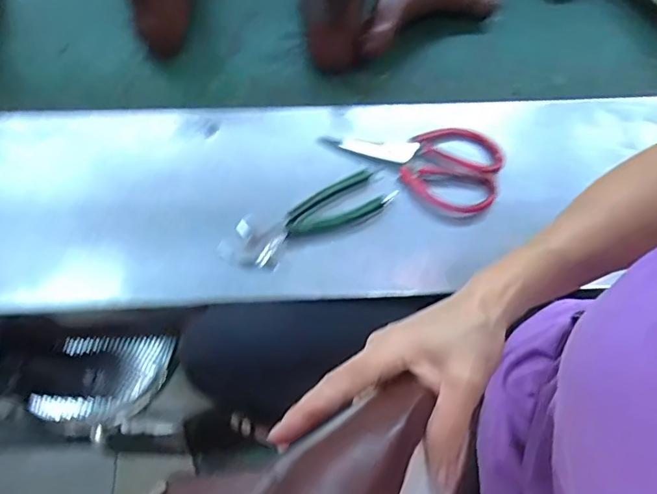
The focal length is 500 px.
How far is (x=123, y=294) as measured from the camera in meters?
0.512

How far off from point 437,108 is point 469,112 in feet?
0.123

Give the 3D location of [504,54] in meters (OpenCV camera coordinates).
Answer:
(0.232, -0.254, 0.657)

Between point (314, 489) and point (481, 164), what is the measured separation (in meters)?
0.406

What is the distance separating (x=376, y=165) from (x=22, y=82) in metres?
0.456

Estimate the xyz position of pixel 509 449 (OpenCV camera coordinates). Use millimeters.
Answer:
(147, 164, 404)

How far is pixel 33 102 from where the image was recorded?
61.5 centimetres

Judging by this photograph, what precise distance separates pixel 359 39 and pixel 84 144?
33.8cm

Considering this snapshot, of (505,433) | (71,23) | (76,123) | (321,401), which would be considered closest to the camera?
(321,401)

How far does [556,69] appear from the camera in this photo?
2.145 ft

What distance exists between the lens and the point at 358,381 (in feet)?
0.933

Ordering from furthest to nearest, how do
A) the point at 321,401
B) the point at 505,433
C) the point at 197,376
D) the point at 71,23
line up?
the point at 71,23
the point at 197,376
the point at 505,433
the point at 321,401

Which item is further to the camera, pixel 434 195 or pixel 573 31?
pixel 573 31

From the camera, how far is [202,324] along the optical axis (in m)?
0.514

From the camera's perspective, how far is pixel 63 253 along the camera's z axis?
0.524m

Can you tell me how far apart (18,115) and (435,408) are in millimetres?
567

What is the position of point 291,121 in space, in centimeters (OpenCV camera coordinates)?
(-4.4, -14.7, 58.5)

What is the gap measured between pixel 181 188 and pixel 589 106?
48.4cm

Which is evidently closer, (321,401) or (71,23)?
(321,401)

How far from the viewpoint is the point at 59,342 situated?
29.31 inches

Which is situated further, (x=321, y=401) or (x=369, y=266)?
(x=369, y=266)

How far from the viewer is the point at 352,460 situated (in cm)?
27.1

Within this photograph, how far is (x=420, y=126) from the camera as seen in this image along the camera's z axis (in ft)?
1.901
